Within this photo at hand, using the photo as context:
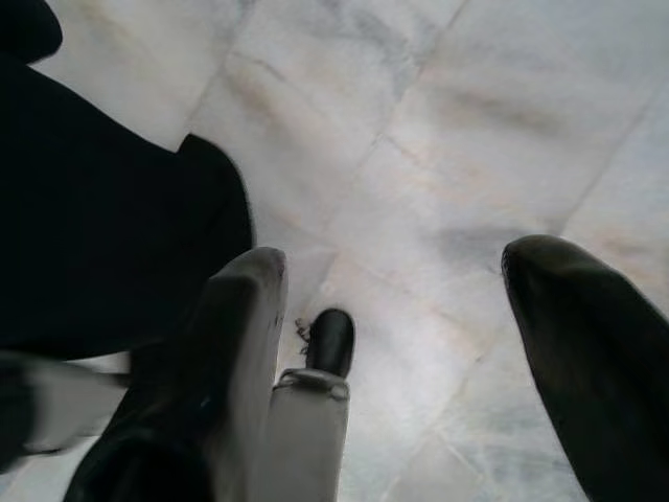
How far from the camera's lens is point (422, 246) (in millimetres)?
655

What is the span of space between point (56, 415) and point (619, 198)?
0.769 metres

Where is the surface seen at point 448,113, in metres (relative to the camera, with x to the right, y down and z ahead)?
(0.174, -0.205, 0.653)

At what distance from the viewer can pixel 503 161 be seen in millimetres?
649

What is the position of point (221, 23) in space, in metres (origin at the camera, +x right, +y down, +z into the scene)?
(-0.185, -0.358, 0.678)

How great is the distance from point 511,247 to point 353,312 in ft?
1.865

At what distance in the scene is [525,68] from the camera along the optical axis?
64.7cm

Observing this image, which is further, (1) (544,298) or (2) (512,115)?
(2) (512,115)

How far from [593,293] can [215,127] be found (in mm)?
683

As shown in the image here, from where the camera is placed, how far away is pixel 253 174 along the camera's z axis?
675 millimetres

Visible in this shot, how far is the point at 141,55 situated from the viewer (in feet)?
2.258

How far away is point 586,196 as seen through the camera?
645mm

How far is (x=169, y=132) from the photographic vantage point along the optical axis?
685 mm

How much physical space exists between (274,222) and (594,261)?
0.610 meters

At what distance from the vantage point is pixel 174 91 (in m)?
0.684

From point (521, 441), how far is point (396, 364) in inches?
8.84

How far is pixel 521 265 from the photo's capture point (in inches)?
3.58

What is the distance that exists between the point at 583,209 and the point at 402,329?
0.331m

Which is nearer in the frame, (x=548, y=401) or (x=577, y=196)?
(x=548, y=401)

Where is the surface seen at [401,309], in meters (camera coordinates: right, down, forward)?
(0.102, 0.097, 0.656)
